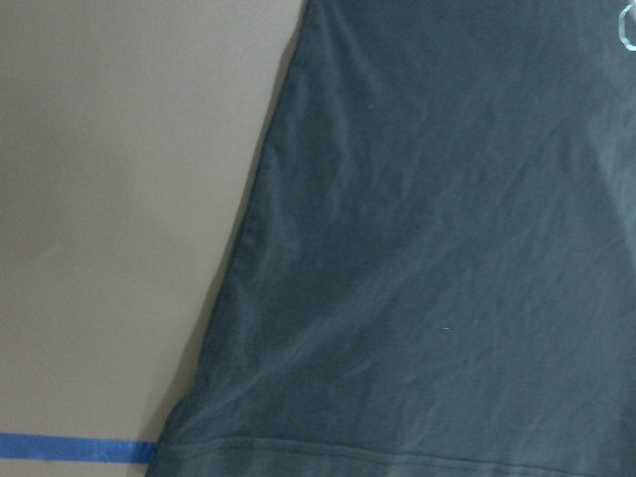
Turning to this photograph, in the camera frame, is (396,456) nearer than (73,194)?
No

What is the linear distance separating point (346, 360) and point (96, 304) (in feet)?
0.375

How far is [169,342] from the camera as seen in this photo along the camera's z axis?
7.16 inches

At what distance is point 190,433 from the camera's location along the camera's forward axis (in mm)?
187

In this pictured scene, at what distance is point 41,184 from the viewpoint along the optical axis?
0.152 meters

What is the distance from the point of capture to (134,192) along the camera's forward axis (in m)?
0.167

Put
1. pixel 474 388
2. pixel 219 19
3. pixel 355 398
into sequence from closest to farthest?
pixel 219 19 < pixel 355 398 < pixel 474 388

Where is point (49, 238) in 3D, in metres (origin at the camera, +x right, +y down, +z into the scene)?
(-0.091, -0.001, 0.156)

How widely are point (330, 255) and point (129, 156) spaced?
0.309ft

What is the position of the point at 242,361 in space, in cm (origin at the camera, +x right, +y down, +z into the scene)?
(-3.2, 5.0, 19.4)

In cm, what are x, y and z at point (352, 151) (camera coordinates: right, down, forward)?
(1.6, -4.2, 21.4)

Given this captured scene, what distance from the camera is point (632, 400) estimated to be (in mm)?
357

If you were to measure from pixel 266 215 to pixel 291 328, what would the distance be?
0.051 meters

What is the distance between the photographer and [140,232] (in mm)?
170

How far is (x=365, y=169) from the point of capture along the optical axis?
0.717ft

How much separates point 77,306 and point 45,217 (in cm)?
3.3

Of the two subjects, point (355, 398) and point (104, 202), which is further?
point (355, 398)

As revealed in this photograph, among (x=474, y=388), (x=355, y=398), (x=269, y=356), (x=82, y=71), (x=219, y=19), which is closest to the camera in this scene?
(x=82, y=71)

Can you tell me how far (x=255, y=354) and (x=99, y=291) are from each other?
0.220ft

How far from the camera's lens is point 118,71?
16.0 centimetres

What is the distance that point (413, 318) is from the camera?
0.784ft

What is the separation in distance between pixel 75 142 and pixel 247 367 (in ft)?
0.355
